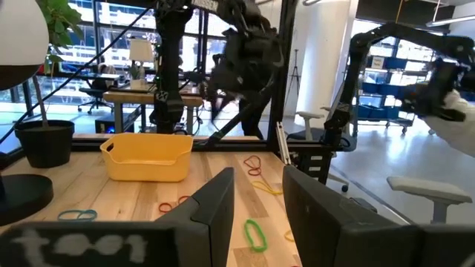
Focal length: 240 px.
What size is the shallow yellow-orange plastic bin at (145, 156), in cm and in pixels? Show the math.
Actual span ≈ 18.8 cm
Edge pixels: (103, 156), (189, 158)
Span in the image = √((189 − 103)² + (158 − 156)²) = 86 px
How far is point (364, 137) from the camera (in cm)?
458.5
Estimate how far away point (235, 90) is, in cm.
52.0
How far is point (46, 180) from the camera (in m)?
0.480
